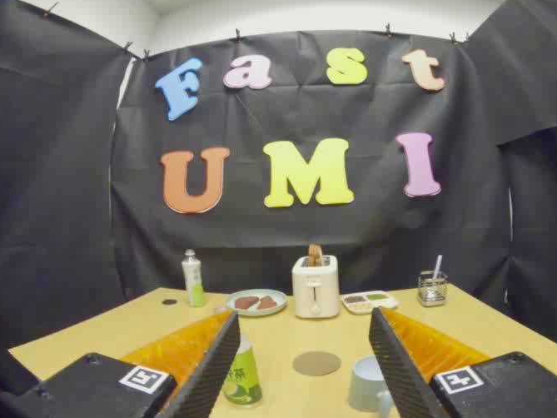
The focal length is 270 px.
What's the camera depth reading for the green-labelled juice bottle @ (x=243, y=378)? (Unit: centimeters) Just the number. 29.1
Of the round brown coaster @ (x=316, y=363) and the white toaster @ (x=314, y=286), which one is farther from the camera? white toaster
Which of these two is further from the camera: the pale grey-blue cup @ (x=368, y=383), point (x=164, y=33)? point (x=164, y=33)
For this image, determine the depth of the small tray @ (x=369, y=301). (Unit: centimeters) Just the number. 73.0
